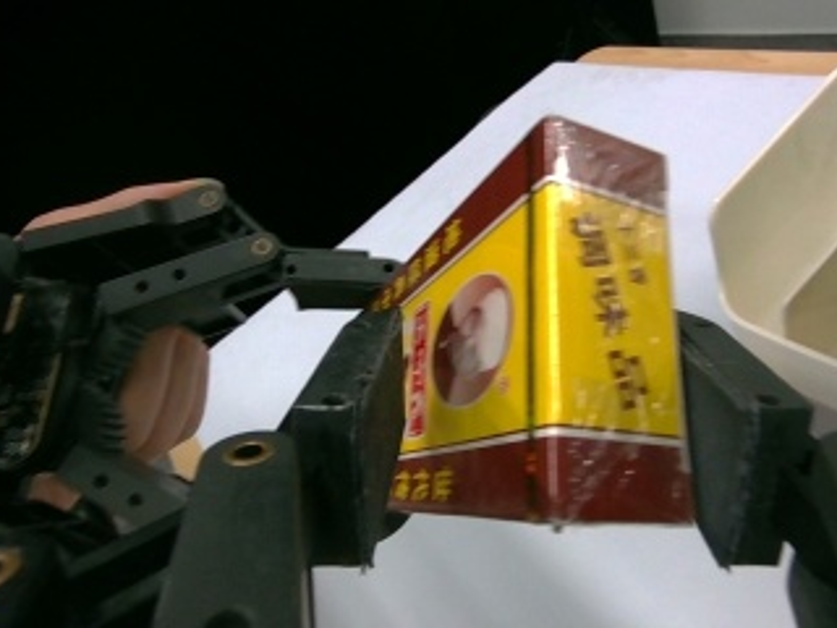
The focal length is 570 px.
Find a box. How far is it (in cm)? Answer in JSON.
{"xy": [542, 440], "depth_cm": 8.2}
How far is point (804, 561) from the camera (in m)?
0.065
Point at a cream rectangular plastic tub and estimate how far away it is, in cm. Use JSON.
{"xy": [799, 234], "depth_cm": 27.7}
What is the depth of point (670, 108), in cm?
45.8
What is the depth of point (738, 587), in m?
0.222
